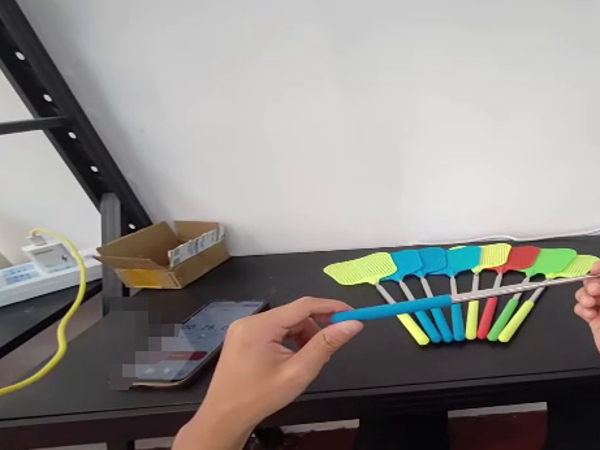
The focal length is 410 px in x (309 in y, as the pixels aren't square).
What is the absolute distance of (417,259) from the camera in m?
0.644

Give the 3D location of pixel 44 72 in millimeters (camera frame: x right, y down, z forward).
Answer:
(-279, -240, 716)

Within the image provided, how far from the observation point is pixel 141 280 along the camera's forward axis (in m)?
0.735

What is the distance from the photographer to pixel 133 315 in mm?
658

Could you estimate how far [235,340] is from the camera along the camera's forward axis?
0.316 metres

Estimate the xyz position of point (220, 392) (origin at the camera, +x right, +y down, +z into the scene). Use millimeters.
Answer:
(-49, 149, 310)

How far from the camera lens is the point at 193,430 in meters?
0.308

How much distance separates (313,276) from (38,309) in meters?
0.347

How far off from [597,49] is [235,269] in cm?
70.2

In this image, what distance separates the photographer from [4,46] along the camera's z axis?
0.714m

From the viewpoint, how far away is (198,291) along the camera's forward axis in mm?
701

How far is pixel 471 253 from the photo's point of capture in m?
0.620

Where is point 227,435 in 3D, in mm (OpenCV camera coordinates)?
(-44, 180, 293)

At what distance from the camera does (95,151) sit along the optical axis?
0.780 meters
